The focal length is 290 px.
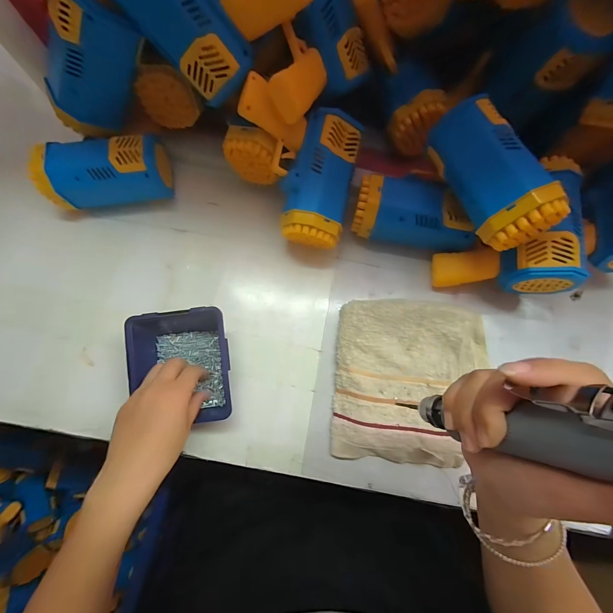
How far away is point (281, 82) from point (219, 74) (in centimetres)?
7.1

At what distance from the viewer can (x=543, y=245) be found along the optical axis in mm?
323

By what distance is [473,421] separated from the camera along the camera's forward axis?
0.559 feet

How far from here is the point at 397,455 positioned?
1.087ft

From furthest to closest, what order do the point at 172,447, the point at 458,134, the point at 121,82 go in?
1. the point at 121,82
2. the point at 458,134
3. the point at 172,447

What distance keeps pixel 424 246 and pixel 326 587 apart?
425 millimetres

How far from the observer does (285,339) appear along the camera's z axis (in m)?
0.38

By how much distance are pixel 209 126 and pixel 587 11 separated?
1.409ft

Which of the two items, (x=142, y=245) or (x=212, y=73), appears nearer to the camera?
(x=212, y=73)

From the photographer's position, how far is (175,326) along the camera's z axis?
37.0cm

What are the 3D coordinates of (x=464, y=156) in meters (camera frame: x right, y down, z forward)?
(0.164, -0.156, 0.303)

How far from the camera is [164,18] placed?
10.65 inches

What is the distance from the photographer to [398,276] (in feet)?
1.31

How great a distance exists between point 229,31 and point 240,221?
0.655 feet

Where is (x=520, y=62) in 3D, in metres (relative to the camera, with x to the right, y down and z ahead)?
(0.242, -0.276, 0.330)

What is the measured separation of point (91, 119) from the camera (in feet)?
1.18

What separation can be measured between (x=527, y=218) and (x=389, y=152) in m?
0.21

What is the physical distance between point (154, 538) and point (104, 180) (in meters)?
0.65

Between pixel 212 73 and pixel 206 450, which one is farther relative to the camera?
pixel 206 450

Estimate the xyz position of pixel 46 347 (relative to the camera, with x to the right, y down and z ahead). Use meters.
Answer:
(-0.325, 0.051, 0.366)

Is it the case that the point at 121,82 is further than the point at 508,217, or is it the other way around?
the point at 121,82

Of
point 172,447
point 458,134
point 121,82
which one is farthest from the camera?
point 121,82

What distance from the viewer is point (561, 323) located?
1.285 ft
